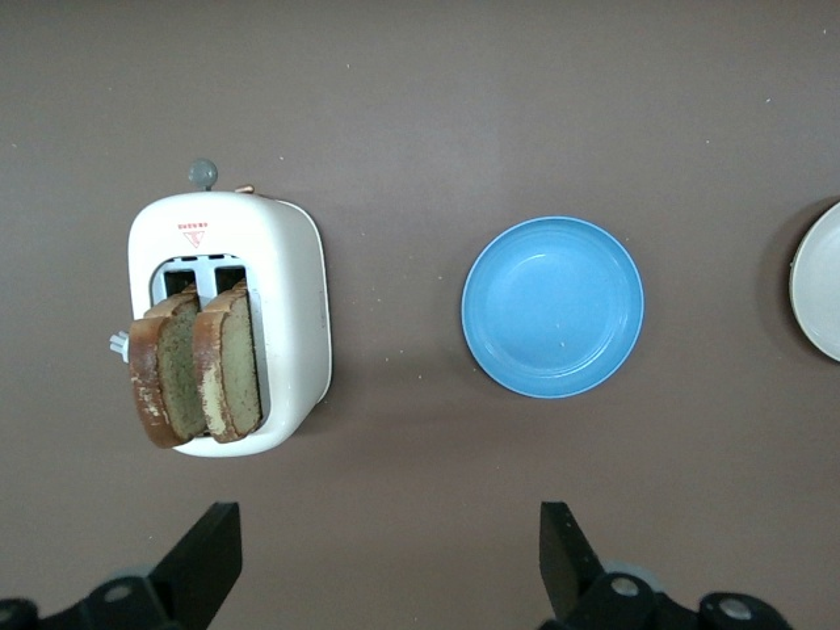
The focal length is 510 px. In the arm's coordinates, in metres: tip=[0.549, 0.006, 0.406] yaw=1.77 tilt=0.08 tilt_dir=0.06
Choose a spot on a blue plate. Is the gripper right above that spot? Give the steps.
Blue plate: at (553, 307)
Going straight down, the gripper lands at: (419, 314)
Gap right in the picture ≈ 0.149 m
Gap up in the picture ≈ 0.006 m
Picture right, in the arm's axes = (cos(yaw), sin(yaw)) = (cos(1.77), sin(1.77)) = (-0.198, 0.980)
Picture up, in the arm's axes = (-sin(yaw), cos(yaw)) = (-0.980, -0.198)
Move = gap right · picture right + gap up · picture up = 0.149 · (-0.198, 0.980) + 0.006 · (-0.980, -0.198) = (-0.035, 0.145) m
Goal = tip + move = (0.549, 0.006) + (-0.035, 0.145) = (0.514, 0.151) m
Length of the move = √((-0.035)² + 0.145²) = 0.149 m
Lined up (within 0.02 m)? 0.149 ≥ 0.02, so no
